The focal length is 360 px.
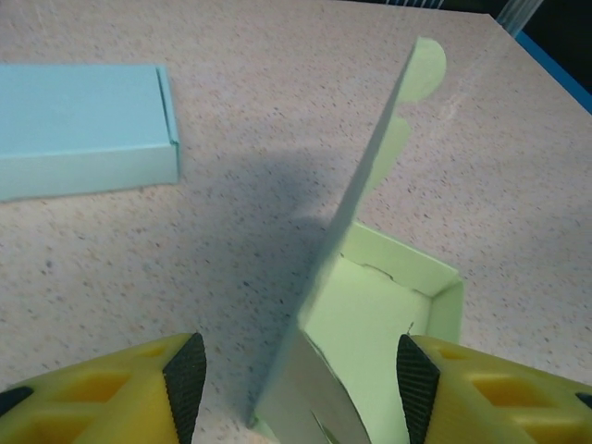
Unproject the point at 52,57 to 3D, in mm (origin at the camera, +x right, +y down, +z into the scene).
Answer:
(-245, -165, 358)

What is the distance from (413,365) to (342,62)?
1.508 ft

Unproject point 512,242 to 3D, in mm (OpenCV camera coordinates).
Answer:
(216, 21, 355)

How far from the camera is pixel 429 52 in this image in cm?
16.7

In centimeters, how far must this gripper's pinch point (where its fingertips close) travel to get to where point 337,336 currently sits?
17.9

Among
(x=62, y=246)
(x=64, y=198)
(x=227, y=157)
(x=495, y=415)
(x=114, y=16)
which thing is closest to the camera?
(x=495, y=415)

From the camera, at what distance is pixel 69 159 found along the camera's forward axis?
10.00 inches

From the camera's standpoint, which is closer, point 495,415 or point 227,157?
point 495,415

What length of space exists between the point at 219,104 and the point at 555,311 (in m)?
0.375

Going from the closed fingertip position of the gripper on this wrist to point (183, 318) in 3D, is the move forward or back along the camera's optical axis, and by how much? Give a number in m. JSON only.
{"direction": "forward", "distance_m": 0.153}

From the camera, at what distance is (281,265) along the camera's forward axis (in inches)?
11.25

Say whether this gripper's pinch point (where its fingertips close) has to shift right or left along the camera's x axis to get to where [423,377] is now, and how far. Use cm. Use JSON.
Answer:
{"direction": "right", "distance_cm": 2.5}

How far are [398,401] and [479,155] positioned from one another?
12.06 inches

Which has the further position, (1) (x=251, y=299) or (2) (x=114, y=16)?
(2) (x=114, y=16)

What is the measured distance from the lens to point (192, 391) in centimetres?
8.5

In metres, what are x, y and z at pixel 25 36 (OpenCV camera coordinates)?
(-0.277, -0.190, 0.366)

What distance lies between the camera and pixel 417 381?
3.10 inches

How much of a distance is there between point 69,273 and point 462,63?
577mm

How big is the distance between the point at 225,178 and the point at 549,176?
387mm

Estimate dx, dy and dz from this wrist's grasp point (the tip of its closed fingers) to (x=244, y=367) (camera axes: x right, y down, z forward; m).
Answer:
(-0.035, 0.062, 0.144)

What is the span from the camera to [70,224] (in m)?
0.266

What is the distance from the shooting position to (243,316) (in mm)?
256

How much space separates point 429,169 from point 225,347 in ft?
0.920

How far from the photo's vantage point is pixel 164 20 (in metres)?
0.435

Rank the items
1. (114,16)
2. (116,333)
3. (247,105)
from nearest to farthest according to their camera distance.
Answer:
(116,333) → (247,105) → (114,16)

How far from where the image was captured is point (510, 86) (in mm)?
537

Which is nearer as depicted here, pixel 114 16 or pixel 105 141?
pixel 105 141
